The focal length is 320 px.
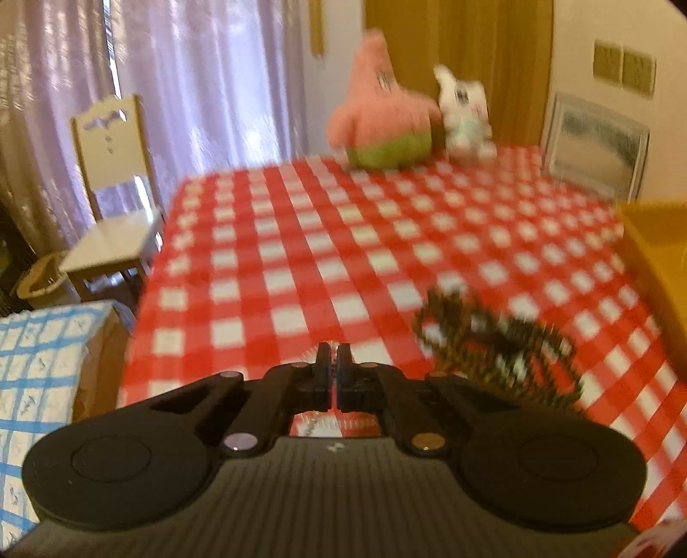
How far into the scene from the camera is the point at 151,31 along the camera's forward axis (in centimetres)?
87.6

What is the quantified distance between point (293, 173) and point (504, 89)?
1.745 feet

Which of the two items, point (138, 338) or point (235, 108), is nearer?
point (138, 338)

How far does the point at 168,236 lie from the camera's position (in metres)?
0.385

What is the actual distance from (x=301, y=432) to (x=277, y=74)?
1381 mm

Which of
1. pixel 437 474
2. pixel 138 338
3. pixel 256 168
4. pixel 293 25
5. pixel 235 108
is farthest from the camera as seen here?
pixel 235 108

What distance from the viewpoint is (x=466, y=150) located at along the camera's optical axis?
534 mm

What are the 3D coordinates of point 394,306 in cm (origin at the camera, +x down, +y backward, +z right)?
(3.1, -28.7, 5.3)

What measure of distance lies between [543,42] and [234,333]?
89.3 centimetres

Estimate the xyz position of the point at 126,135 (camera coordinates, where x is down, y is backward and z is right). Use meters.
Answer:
(-0.569, -1.033, -0.871)

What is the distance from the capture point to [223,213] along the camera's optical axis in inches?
16.80

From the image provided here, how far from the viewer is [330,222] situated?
405 mm

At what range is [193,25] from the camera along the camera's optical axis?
926 millimetres

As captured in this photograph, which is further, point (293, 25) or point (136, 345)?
point (293, 25)

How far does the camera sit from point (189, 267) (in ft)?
1.087

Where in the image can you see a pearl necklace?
(312, 425)

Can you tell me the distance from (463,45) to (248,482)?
28.95 inches

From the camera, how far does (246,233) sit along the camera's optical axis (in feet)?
1.265
